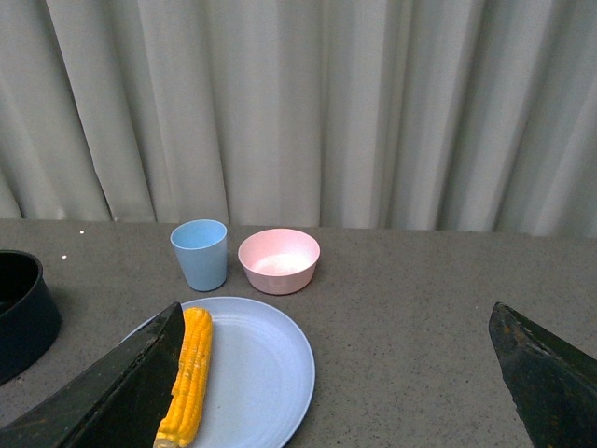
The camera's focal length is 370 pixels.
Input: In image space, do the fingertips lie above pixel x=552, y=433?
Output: yes
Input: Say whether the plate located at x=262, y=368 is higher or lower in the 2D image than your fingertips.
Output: lower
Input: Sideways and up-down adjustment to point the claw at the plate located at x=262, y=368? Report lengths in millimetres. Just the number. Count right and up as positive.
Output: (-50, -274)
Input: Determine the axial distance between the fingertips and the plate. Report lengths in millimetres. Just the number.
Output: 206
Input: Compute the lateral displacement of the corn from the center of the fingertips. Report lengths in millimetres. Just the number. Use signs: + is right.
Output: -112
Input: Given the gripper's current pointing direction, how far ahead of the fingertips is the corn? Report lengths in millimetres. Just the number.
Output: 115
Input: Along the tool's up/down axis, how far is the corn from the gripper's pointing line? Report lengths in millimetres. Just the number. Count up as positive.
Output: -240
